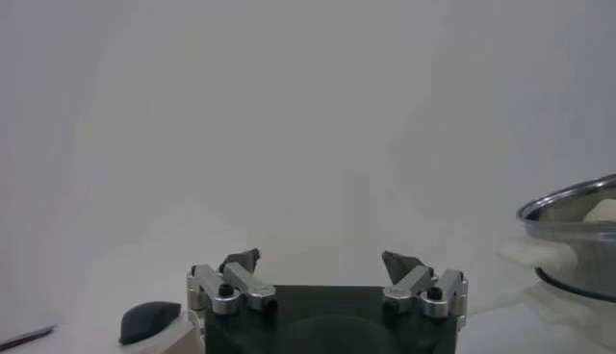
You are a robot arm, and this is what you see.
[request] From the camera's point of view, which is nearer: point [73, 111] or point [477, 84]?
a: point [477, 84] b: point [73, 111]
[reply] a: point [477, 84]
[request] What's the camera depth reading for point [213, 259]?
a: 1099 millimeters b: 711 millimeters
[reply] b: 711 millimeters
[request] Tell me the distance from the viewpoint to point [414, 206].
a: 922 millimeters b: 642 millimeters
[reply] b: 642 millimeters
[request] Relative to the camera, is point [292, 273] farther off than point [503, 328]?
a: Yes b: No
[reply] a: Yes
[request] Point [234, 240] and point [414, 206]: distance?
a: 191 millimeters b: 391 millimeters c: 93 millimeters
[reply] b: 391 millimeters
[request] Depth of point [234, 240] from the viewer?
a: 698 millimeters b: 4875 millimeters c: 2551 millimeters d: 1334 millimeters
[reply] a: 698 millimeters
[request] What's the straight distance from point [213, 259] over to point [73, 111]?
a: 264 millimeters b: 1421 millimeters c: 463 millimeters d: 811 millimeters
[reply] c: 463 millimeters
